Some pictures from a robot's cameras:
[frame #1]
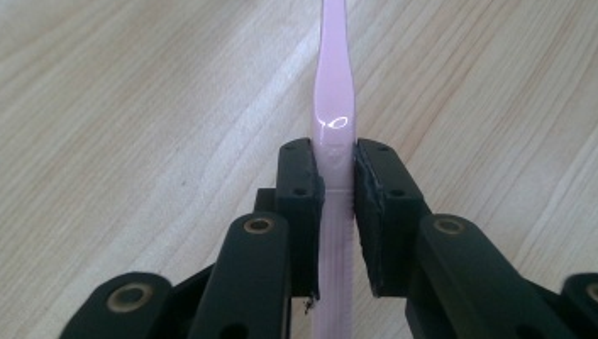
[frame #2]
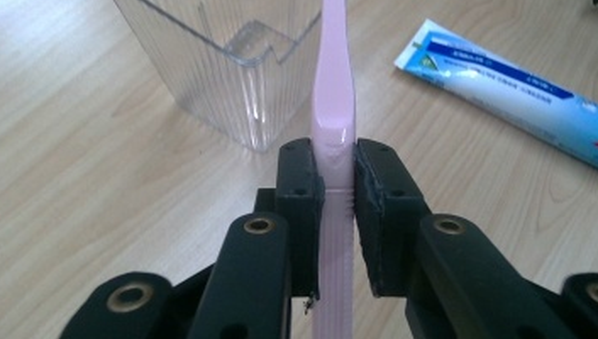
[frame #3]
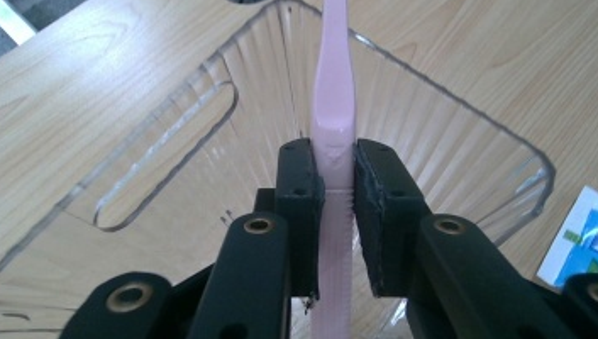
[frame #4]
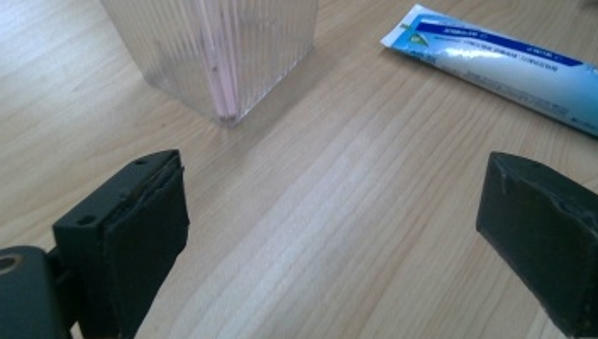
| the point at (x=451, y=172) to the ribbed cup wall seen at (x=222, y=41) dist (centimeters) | 15 |
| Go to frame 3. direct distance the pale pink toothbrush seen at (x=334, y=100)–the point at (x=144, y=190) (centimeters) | 15 |
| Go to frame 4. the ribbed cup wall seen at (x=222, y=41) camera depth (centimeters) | 18 |
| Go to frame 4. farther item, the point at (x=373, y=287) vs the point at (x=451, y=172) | point at (x=451, y=172) |
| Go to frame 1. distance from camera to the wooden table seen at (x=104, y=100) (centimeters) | 17 |
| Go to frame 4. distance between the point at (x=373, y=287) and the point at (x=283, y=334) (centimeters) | 5 |
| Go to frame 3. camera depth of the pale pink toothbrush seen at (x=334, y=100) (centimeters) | 10 |
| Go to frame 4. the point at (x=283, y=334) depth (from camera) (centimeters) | 17 |
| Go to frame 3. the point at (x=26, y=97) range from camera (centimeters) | 25 |
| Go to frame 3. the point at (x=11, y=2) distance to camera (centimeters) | 120 |
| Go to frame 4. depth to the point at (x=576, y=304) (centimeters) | 7 |
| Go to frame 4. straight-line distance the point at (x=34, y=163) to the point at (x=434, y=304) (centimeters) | 24 |
